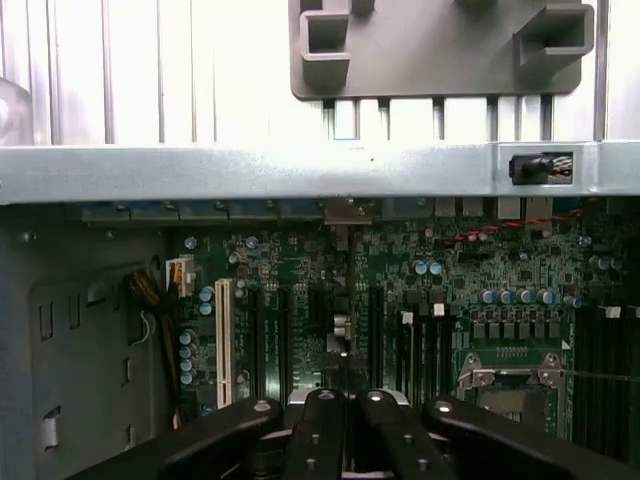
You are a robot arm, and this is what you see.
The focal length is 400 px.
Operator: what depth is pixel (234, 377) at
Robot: The camera is 26.7 cm from pixel (234, 377).
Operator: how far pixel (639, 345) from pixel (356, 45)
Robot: 28.9 cm
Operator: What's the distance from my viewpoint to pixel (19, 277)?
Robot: It's 13.7 cm away.
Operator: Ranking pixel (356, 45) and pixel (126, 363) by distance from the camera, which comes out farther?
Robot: It's pixel (356, 45).
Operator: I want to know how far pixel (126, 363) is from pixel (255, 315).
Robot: That's roughly 8.5 cm.
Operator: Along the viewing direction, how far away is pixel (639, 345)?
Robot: About 27.1 cm from the camera.
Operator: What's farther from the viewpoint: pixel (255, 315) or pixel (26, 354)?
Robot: Pixel (255, 315) is the more distant one.
